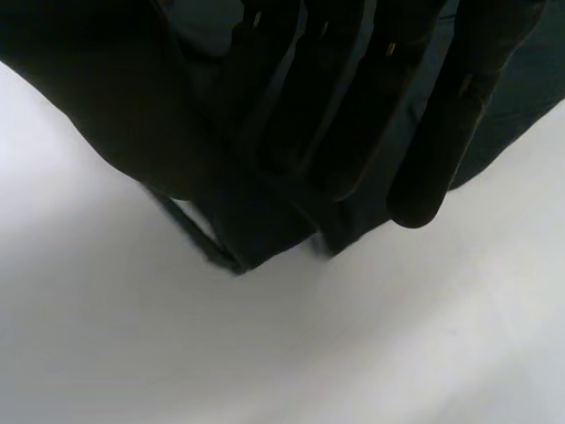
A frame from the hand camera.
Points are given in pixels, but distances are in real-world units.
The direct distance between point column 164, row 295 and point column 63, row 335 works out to 5 centimetres.
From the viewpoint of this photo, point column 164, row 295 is 23 centimetres away.
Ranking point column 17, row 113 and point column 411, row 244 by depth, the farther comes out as point column 411, row 244.
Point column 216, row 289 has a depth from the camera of 24 centimetres.
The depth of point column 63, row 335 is 22 centimetres.
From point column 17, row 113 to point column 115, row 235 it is 8 centimetres.
